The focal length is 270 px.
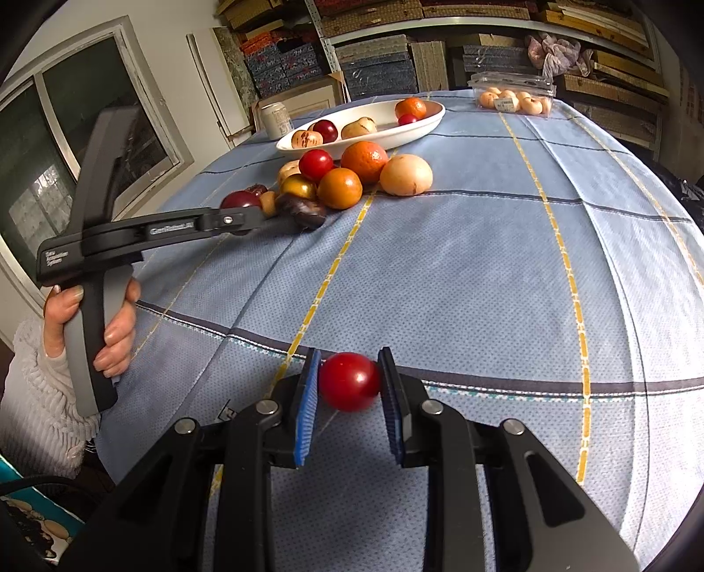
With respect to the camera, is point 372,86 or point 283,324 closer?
point 283,324

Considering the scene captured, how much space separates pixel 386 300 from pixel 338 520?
0.119 meters

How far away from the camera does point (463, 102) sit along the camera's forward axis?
43.3cm

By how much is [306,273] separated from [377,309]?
65 millimetres

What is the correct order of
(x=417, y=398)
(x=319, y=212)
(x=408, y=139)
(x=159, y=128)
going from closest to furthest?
(x=417, y=398)
(x=319, y=212)
(x=408, y=139)
(x=159, y=128)

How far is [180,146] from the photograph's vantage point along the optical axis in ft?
3.831

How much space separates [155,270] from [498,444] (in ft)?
1.241

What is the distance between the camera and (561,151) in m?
0.225

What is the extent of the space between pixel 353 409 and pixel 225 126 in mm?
1796

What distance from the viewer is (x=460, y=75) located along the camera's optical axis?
3.307 feet

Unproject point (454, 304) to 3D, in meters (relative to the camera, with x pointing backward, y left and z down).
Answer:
(-0.140, -0.058, 0.008)

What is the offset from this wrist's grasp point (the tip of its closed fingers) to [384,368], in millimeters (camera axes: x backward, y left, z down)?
(27, -13, -6)

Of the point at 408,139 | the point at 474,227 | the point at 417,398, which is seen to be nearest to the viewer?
the point at 417,398

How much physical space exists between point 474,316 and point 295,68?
1.801 meters

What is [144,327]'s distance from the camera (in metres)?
0.211

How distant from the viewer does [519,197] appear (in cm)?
18.6

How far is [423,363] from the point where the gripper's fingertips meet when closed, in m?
0.036

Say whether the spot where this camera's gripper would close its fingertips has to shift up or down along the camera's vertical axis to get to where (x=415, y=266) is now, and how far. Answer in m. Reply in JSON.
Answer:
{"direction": "up", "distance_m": 0.051}

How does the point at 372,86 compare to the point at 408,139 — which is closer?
the point at 408,139

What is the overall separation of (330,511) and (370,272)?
139mm

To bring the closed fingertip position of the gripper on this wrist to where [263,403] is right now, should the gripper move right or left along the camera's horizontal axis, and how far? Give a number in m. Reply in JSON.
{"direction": "left", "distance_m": 0.028}

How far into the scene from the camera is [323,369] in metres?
0.110

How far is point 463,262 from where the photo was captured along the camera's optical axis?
0.518 ft

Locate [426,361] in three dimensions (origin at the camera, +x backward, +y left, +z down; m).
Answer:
(-0.123, -0.038, 0.035)

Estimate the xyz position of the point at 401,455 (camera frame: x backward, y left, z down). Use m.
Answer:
(-0.065, -0.015, 0.047)

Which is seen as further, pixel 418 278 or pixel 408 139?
pixel 408 139

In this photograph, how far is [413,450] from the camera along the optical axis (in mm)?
65
